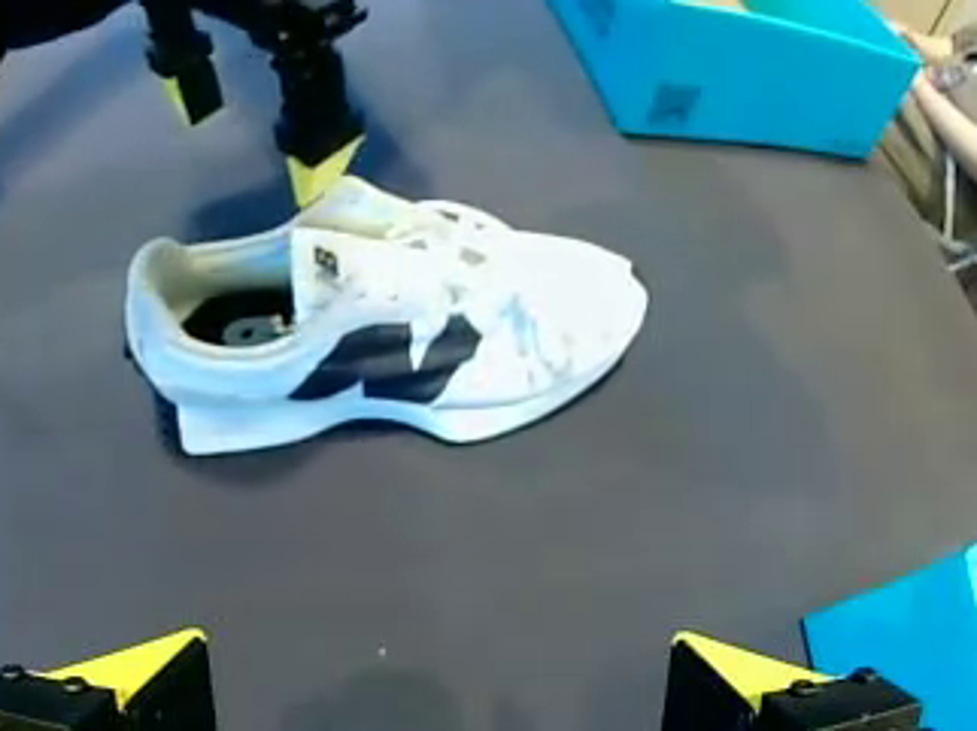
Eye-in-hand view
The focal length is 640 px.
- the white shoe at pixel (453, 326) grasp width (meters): 0.12
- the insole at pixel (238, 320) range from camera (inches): 13
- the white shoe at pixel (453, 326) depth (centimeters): 32
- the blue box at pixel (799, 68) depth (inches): 17
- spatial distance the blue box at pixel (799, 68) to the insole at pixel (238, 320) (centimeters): 50
